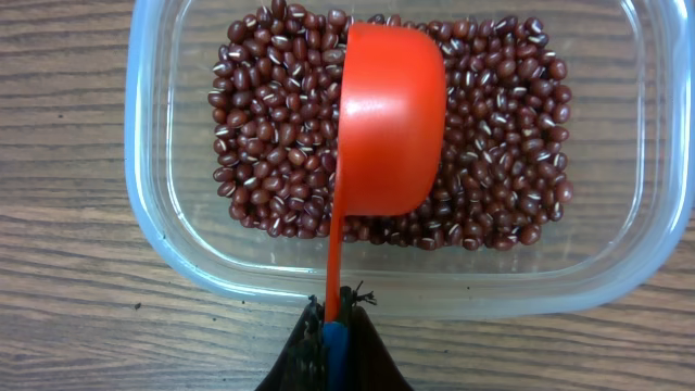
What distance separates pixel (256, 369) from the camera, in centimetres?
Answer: It's 16.9 centimetres away.
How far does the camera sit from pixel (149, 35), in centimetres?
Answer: 9.8 centimetres from the camera.
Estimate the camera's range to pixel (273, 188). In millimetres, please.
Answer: Approximately 136 millimetres.
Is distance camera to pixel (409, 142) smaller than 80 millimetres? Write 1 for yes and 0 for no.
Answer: 0
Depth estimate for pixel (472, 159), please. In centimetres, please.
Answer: The camera is 14.2 centimetres from pixel (472, 159).
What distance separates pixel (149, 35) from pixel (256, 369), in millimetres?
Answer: 148 millimetres
